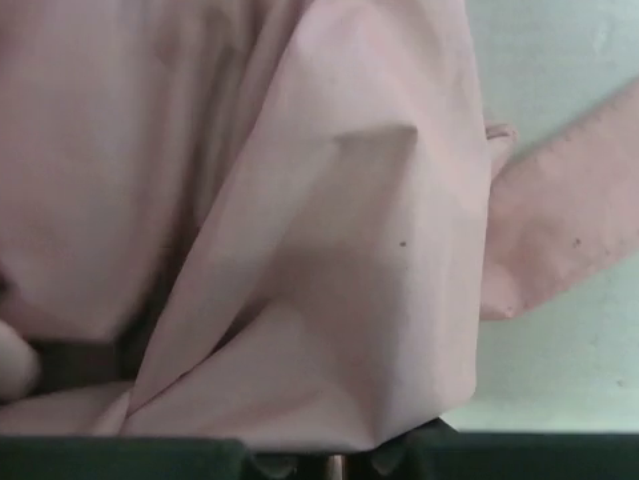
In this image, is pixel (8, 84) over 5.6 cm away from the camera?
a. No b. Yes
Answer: b
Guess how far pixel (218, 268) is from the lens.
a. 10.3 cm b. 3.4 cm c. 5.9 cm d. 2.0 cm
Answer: a
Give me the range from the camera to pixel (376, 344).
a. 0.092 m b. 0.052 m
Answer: a
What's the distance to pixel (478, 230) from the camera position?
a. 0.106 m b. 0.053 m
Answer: a
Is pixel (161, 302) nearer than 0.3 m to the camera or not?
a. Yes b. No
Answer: a
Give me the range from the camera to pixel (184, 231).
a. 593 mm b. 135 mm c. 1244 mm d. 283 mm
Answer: b
